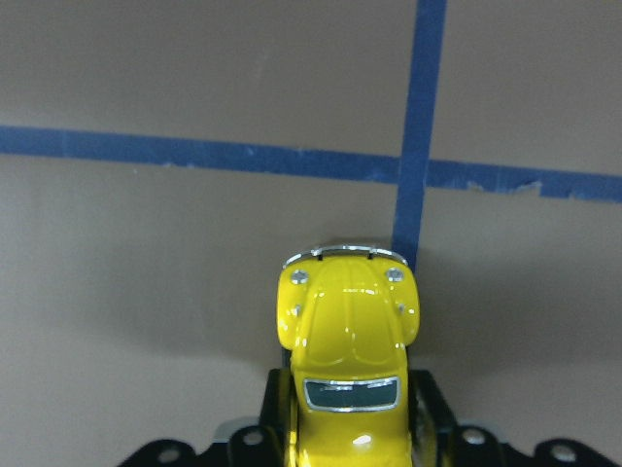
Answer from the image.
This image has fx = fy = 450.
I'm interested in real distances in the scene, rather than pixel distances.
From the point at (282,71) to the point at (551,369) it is 15 centimeters.
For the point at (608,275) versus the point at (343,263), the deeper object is the point at (608,275).
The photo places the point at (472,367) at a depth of 18 centimeters.
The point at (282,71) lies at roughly 15 centimeters from the camera.
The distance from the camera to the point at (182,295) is 17 centimeters.
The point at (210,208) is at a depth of 16 centimeters.
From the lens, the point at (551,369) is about 18 centimeters away.
